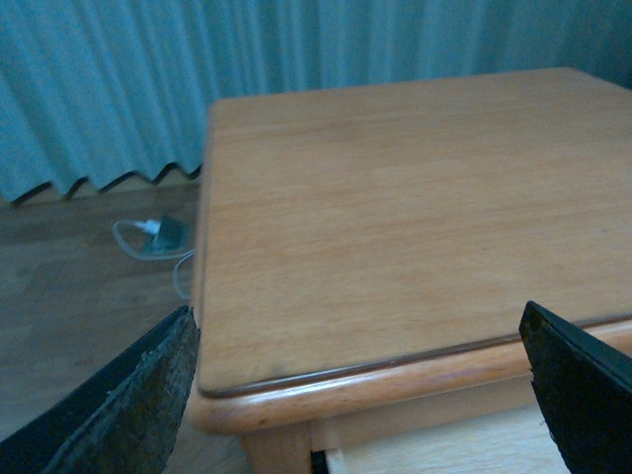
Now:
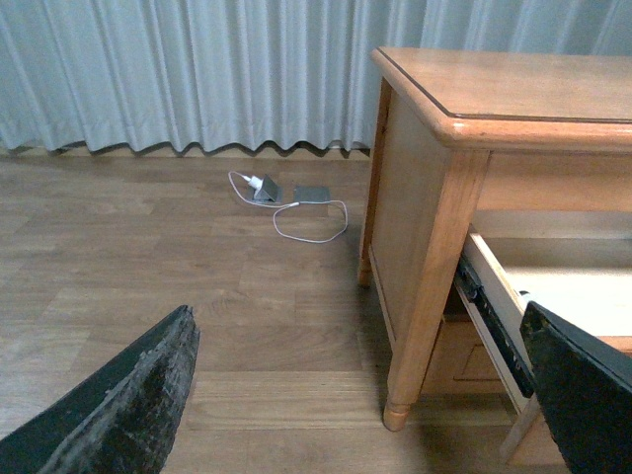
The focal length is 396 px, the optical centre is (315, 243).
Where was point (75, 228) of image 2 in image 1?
out of view
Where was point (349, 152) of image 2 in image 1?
hidden
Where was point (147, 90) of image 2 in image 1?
[3, 129]
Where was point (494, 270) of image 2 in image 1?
out of view
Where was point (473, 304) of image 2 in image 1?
out of view
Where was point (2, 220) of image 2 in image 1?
out of view
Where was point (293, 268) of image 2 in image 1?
hidden
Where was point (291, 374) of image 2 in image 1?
out of view
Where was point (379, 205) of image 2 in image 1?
hidden
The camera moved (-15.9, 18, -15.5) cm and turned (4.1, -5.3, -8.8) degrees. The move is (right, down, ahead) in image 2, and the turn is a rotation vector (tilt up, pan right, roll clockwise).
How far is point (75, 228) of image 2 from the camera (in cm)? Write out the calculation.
Match in image 1: out of view, so can't triangulate
Estimated depth ≈ 112.5 cm
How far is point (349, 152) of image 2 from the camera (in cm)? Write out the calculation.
Match in image 1: hidden, so can't triangulate
Estimated depth ≈ 168.4 cm
